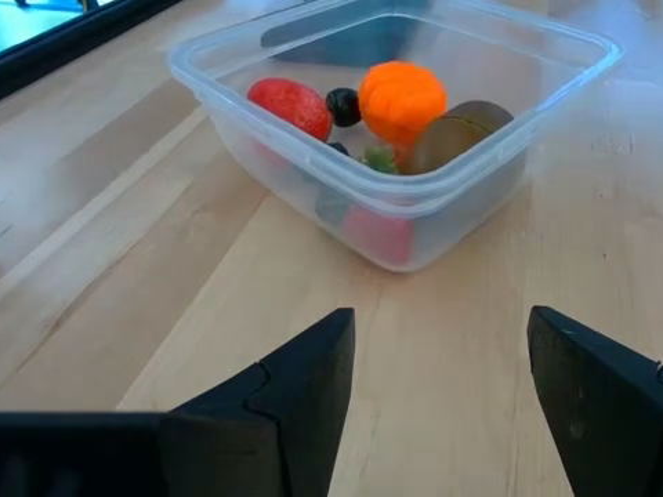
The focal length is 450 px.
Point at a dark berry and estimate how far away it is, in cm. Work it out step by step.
Location: (341, 101)
Edge pixels: (340, 87), (346, 127)
Size in pixels = sqrt((346 - 340)^2 + (127 - 87)^2) = 40 px
Actual size: about 2.4 cm
Distance = focal length * actual size / size in pixels = 450 * 2.4 / 40 = 27.0 cm
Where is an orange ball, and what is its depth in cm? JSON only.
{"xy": [402, 94], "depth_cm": 24.5}
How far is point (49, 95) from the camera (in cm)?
33.5
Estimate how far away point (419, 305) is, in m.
0.196
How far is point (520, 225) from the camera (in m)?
0.230
